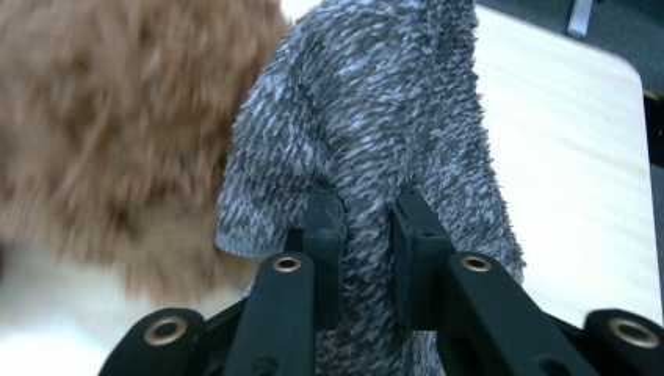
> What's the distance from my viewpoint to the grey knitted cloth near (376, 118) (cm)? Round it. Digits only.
9
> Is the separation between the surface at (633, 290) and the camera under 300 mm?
Yep
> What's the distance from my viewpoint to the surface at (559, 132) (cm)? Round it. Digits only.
26
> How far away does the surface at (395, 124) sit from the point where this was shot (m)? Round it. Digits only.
0.10
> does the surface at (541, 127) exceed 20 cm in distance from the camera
Yep
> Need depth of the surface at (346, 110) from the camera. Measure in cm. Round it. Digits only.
10
